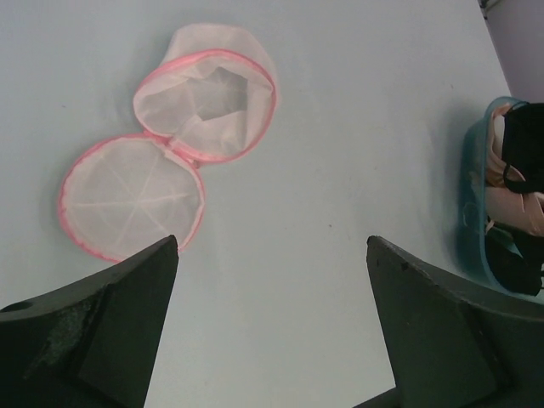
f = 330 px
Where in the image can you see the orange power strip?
Not visible
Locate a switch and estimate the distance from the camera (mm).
Switch not found
